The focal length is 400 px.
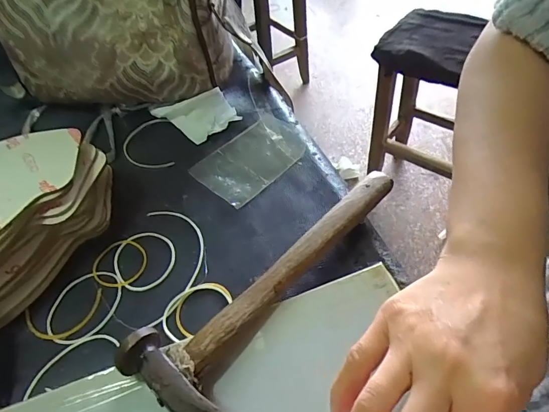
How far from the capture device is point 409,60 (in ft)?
3.035

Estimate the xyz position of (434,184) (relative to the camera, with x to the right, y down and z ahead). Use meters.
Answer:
(0.517, -0.070, 1.275)

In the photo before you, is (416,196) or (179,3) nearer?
(179,3)

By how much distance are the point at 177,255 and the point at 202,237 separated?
26mm

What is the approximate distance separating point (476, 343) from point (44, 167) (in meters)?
0.326

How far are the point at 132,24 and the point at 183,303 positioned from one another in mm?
277

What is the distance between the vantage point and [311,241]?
0.294 m

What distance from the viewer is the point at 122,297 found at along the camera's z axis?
0.313 meters

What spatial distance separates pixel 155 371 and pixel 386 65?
2.977 feet

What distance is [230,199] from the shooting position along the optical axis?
0.364m

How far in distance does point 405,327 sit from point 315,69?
1728 mm

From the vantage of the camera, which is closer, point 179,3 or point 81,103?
point 179,3

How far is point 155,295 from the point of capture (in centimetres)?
31.2

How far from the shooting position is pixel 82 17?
39.3 cm

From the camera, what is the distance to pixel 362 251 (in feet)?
1.032

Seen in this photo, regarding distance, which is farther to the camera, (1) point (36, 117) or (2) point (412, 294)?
(1) point (36, 117)

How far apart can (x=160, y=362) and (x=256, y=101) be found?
309 millimetres

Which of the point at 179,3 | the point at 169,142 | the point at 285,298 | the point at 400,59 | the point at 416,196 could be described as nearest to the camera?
the point at 285,298

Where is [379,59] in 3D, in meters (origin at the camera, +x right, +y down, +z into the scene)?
(0.252, -0.354, 0.955)

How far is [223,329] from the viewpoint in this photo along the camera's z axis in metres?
0.249

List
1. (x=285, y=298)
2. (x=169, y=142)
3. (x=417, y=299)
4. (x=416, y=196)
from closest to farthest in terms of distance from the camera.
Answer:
(x=417, y=299), (x=285, y=298), (x=169, y=142), (x=416, y=196)

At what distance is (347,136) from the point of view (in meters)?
1.496

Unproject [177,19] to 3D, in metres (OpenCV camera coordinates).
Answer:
(-0.094, -0.179, 0.381)
